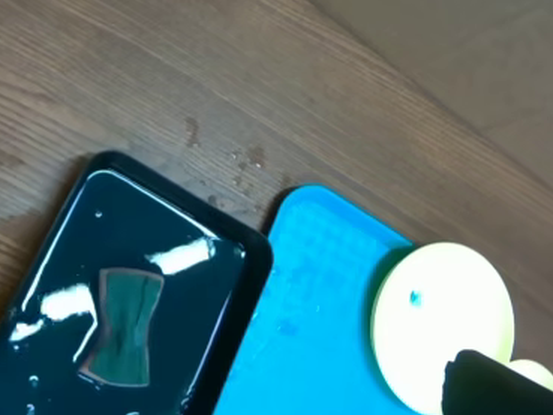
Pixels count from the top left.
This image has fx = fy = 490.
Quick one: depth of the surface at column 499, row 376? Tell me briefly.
The distance from the camera to the surface at column 499, row 376 is 86 mm.
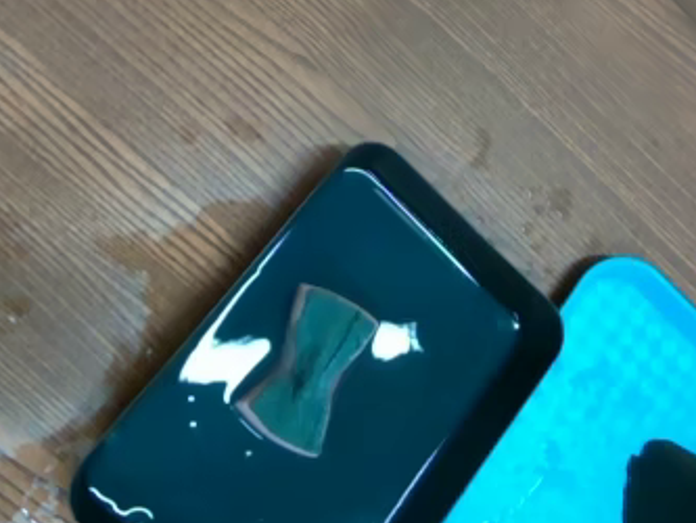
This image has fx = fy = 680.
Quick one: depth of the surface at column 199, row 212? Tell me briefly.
The distance from the camera to the surface at column 199, row 212 is 411 mm.
